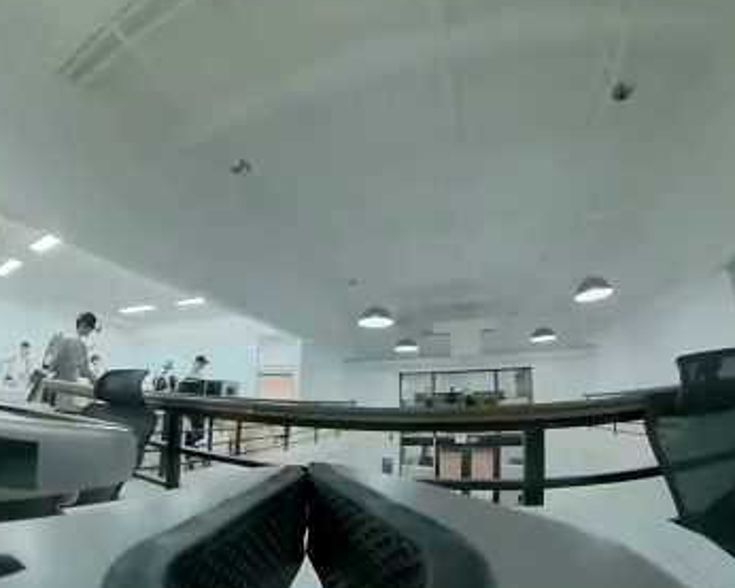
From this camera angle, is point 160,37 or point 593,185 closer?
point 160,37

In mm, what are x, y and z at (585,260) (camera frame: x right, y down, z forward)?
(3757, -592, 5121)

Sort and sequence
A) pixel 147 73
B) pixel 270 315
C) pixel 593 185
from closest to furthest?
pixel 147 73 → pixel 593 185 → pixel 270 315

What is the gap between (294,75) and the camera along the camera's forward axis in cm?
238.1

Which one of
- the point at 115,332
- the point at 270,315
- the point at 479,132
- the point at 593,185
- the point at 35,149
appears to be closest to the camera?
the point at 35,149

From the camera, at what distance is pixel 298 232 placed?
4.52 metres

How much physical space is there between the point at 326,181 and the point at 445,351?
424.7cm

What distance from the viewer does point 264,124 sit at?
2.81 meters

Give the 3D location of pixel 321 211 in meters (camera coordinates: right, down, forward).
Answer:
(-0.589, -1.105, 4.143)

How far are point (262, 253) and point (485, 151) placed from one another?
304.0 cm

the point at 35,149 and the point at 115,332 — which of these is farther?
the point at 115,332

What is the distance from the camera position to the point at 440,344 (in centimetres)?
643.8

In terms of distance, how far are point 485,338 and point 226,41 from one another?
250.30 inches

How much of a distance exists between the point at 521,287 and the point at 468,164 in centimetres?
347.3

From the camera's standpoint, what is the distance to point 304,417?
105.2 centimetres

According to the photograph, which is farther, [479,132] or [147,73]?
[479,132]

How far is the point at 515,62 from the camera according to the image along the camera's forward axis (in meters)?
2.33

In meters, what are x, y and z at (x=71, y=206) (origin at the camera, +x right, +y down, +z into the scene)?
(-2.476, -0.782, 1.979)

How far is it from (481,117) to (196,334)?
5.49m

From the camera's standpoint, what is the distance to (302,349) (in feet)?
17.68

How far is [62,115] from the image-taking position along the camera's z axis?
5.610ft

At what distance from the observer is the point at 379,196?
3946 millimetres

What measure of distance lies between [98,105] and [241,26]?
4.654ft
